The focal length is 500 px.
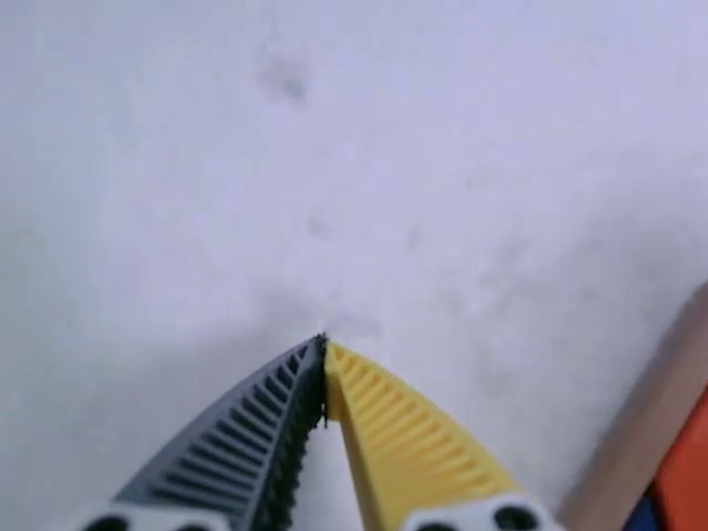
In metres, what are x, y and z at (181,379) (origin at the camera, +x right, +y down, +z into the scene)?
(-0.047, 0.031, 0.138)

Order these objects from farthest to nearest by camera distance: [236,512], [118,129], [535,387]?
[118,129] → [535,387] → [236,512]

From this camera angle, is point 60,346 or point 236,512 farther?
point 60,346

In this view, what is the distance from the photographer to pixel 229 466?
0.278 feet

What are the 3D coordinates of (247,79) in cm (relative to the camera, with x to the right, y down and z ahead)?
(-3.4, -6.0, 16.2)

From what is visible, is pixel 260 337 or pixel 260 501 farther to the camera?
pixel 260 337

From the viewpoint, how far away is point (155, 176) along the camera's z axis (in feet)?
0.505

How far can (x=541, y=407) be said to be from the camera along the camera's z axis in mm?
135

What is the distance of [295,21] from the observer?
168 millimetres

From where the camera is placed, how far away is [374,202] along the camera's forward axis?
0.494 feet

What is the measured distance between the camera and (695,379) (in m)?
0.128

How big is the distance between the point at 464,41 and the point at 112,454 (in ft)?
0.531

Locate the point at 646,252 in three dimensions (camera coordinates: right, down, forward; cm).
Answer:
(8.5, -0.4, 14.6)

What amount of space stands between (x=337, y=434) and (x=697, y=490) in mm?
90

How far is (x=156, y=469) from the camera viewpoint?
0.273 feet

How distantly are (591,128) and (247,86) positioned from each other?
0.109m

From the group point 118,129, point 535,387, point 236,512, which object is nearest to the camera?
point 236,512

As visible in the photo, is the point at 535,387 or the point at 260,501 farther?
the point at 535,387

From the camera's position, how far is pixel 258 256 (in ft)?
0.482

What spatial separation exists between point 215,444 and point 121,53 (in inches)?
5.37

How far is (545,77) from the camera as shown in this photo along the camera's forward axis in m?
0.161

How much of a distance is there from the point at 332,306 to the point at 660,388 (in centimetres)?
8.8

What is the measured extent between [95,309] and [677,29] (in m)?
0.203
